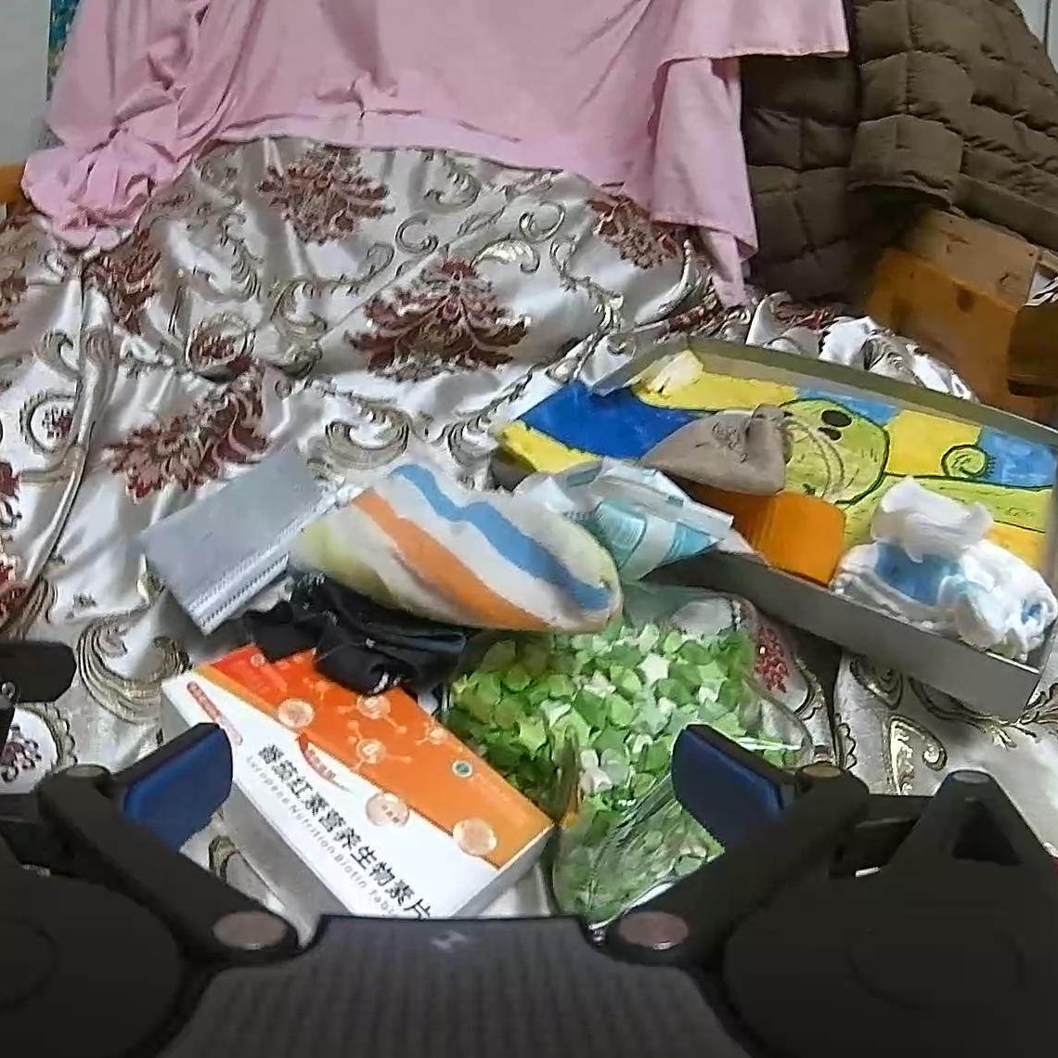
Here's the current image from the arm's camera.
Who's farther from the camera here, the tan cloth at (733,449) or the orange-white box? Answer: The tan cloth.
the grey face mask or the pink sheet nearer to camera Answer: The grey face mask.
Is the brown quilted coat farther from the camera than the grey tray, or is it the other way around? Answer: The brown quilted coat.
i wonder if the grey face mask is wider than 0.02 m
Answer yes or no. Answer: Yes.
